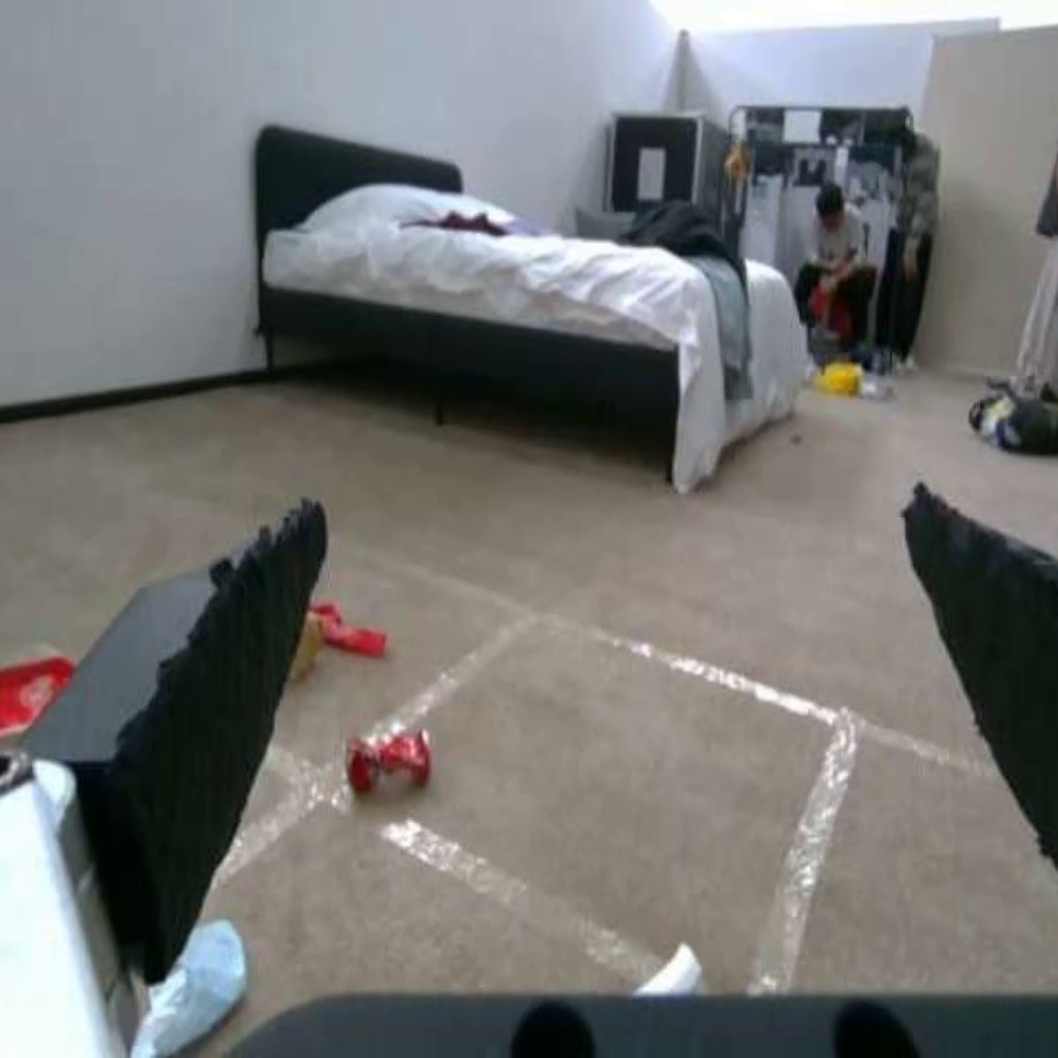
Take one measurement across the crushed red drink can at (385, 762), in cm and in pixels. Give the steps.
Actual size ≈ 11.6 cm
Opposite edges: (345, 768), (431, 757)
Size in pixels = √((431 - 345)² + (768 - 757)²) = 87 px
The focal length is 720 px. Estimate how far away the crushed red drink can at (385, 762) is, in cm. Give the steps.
Depth = focal length · actual size / size in pixels = 720 · 11.6 / 87 = 96.0 cm
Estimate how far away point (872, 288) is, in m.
5.148
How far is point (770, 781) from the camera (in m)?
1.075
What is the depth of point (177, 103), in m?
2.740
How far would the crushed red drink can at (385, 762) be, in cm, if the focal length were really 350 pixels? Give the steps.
Depth = focal length · actual size / size in pixels = 350 · 11.6 / 87 = 46.7 cm
